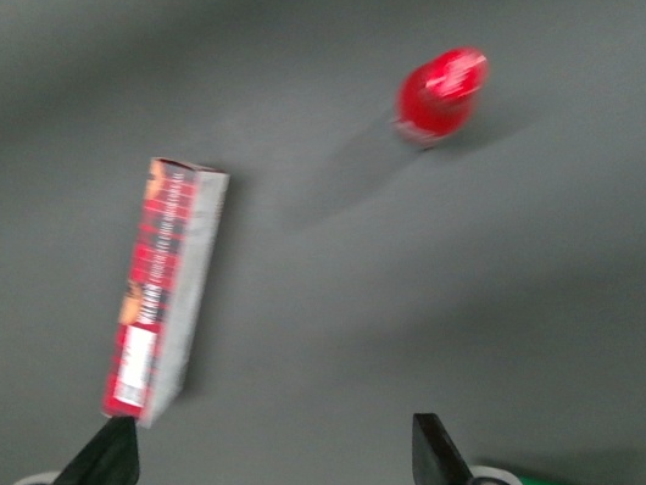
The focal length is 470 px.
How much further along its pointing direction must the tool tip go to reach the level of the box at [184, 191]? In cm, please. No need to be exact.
22 centimetres.
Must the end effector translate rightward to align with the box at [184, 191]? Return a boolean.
False
